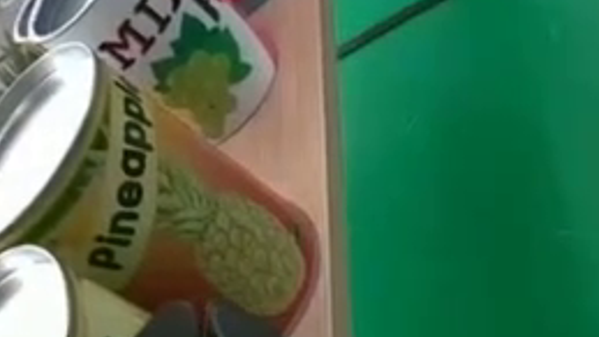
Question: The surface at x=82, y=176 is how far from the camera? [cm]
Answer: 17.9 cm.

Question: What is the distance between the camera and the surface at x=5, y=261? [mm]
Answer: 167 mm.

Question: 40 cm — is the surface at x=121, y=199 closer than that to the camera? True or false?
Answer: True.

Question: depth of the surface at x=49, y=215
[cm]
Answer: 17.7 cm.

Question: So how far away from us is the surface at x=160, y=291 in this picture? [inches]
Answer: 7.9 in.

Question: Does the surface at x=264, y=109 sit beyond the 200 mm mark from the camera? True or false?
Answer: True.

